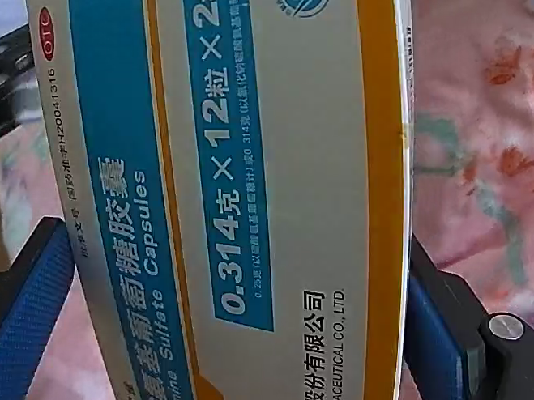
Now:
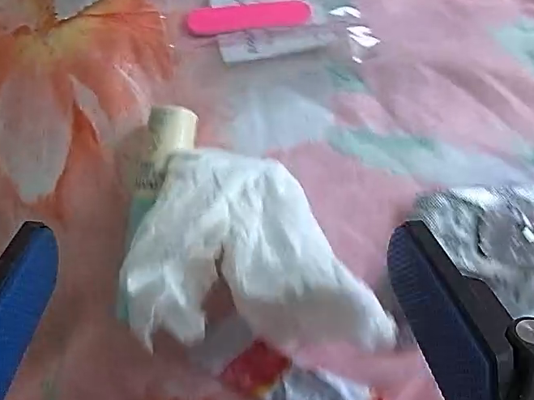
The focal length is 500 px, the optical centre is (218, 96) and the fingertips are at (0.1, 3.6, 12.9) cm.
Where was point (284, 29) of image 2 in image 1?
out of view
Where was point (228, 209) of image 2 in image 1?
out of view
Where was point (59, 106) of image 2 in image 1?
out of view
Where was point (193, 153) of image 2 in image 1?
out of view
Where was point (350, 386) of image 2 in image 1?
out of view
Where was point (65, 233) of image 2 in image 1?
out of view
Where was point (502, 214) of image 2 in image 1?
out of view
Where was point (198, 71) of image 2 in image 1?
out of view
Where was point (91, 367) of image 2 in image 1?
[446, 40]
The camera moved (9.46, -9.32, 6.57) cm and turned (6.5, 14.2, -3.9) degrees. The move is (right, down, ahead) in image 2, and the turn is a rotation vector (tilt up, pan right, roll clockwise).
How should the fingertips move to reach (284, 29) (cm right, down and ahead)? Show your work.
Same point in image 1: out of view, so can't triangulate
Estimated depth: about 19.0 cm
Right of the camera = (x - centre x) * depth / focal length = (284 - 218) * 19.0 / 500 = 2.5 cm
Down from the camera = (y - centre y) * depth / focal length = (29 - 96) * 19.0 / 500 = -2.5 cm
From the fingertips = (right, down, depth) - fingertips = (2.5, -2.5, 19.0) - (0.1, 3.6, 12.9) = (2.4, -6.1, 6.1) cm
If I closed now, would that point be between the fingertips? no
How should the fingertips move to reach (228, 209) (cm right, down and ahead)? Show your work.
Same point in image 1: out of view, so can't triangulate
Estimated depth: about 13.6 cm
Right of the camera = (x - centre x) * depth / focal length = (228 - 218) * 13.6 / 500 = 0.3 cm
Down from the camera = (y - centre y) * depth / focal length = (209 - 96) * 13.6 / 500 = 3.1 cm
From the fingertips = (right, down, depth) - fingertips = (0.3, 3.1, 13.6) - (0.1, 3.6, 12.9) = (0.2, -0.5, 0.7) cm
If I closed now, would that point be between the fingertips? maybe
